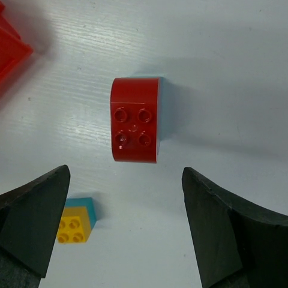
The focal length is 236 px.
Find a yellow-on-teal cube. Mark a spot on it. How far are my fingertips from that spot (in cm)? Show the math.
Where the fingertips would meet: at (124, 171), depth ~ 14.9 cm
Yellow-on-teal cube: at (75, 223), depth ~ 23.4 cm
Ahead = object depth - fingertip depth = 23.4 - 14.9 = 8.5 cm
Right of the fingertips ~ -5.2 cm
Down from the fingertips ~ 6.2 cm
Straight-line distance = sqrt(ahead**2 + right**2 + down**2) = sqrt(8.5**2 + (-5.2)**2 + 6.2**2) = 11.7 cm
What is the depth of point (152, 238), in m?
0.27
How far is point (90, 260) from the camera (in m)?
0.29
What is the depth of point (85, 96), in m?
0.23
